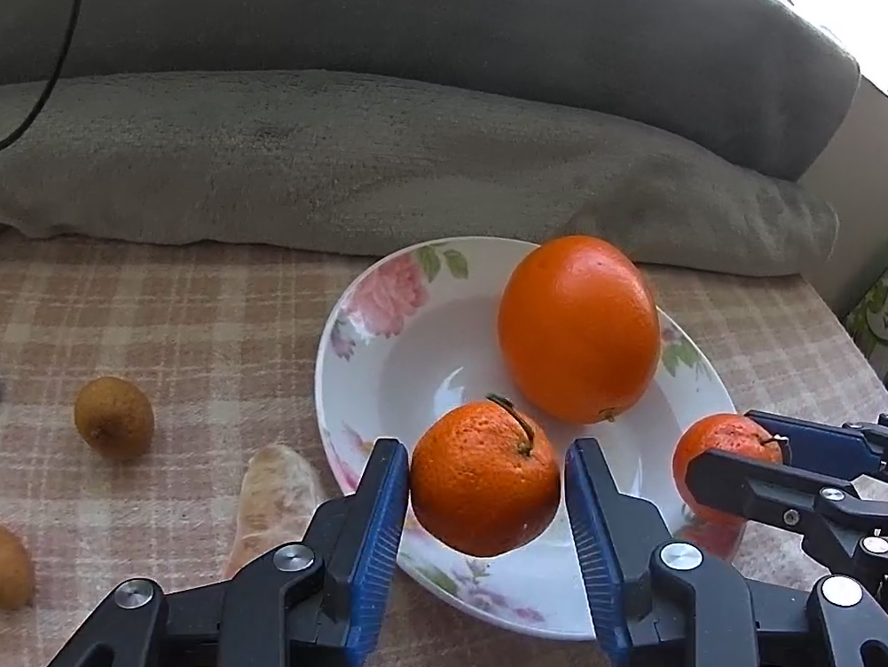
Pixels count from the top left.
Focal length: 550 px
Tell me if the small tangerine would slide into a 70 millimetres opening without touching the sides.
Yes.

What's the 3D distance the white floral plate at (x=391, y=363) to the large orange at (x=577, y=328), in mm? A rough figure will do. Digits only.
70

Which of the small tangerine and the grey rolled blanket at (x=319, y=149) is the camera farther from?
grey rolled blanket

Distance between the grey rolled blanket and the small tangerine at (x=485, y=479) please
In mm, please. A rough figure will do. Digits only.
174

